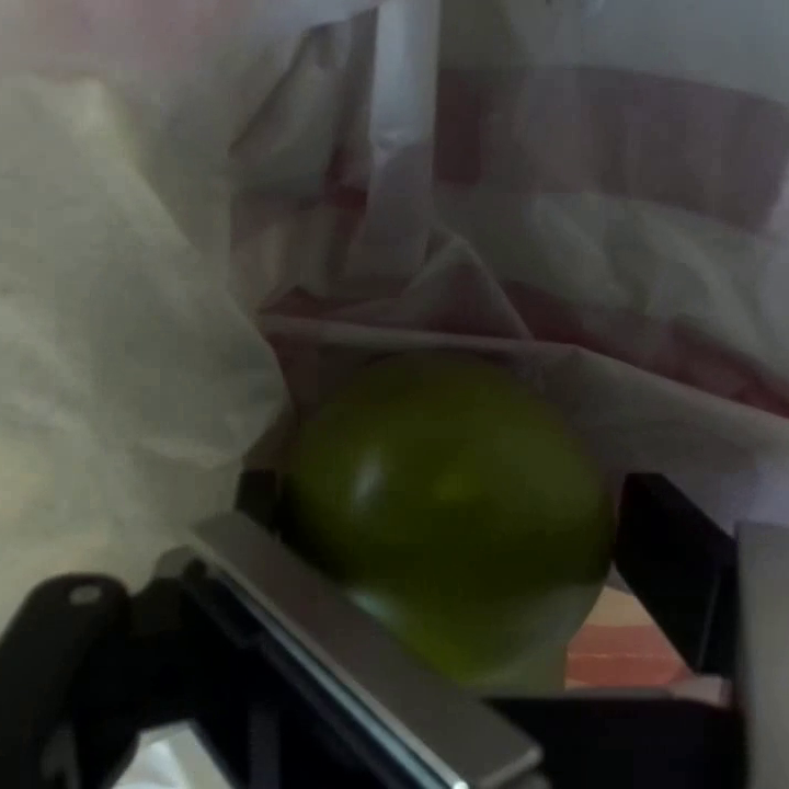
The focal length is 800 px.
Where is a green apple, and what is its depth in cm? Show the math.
Position in the image: (448, 500)
Opposite edges: (330, 400), (585, 616)
Size in pixels = √((585 − 330)² + (616 − 400)²) = 334 px
Real size ≈ 6.0 cm
Distance from the camera = focal length × real size ÷ size in pixels = 800 × 6.0 ÷ 334 = 14.4 cm
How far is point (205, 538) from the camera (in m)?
0.12
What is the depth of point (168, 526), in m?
0.14
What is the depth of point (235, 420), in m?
0.15
